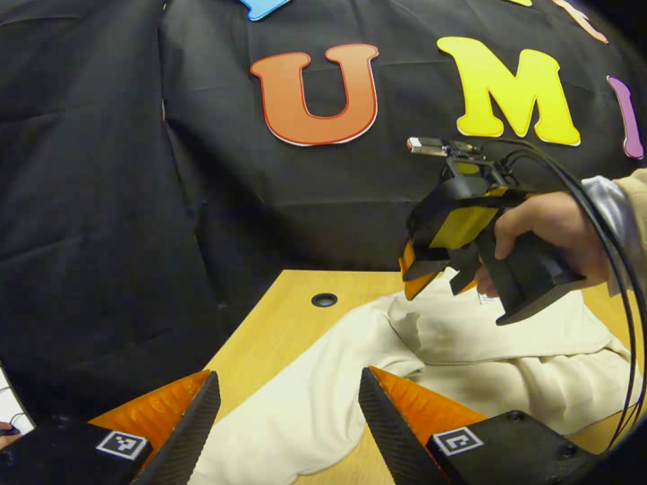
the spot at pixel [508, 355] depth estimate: 316 millimetres
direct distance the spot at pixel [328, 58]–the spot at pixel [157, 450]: 746 millimetres
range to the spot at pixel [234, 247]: 759 millimetres
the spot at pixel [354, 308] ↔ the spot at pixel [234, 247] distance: 399 millimetres
